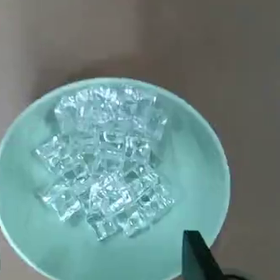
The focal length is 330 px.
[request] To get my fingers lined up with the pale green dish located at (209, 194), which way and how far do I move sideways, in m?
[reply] From here, 0.067 meters to the right.
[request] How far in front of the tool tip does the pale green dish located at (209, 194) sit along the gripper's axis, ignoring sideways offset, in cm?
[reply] Around 4.2 centimeters forward.
